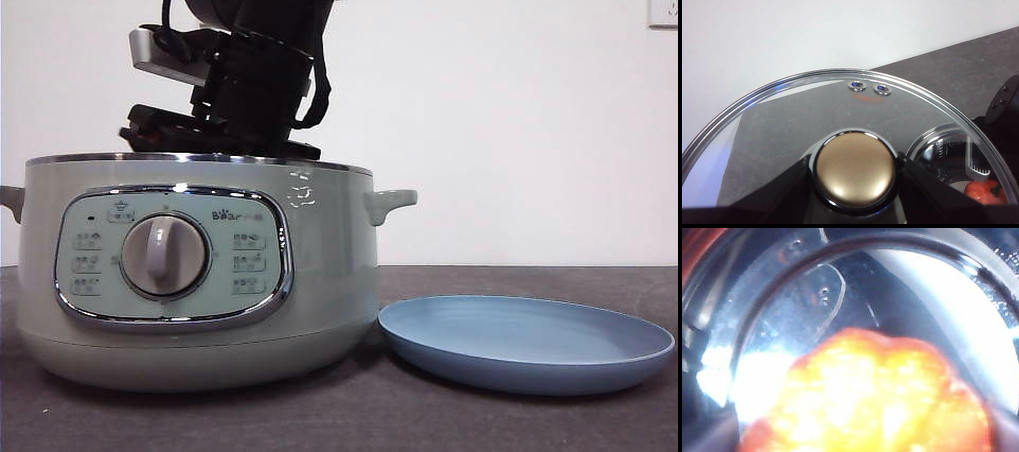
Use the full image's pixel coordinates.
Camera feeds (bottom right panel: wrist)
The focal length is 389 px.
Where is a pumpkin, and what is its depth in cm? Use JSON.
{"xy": [866, 449], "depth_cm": 9.4}
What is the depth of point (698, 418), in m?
0.15
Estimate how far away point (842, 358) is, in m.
0.10
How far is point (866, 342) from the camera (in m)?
0.11
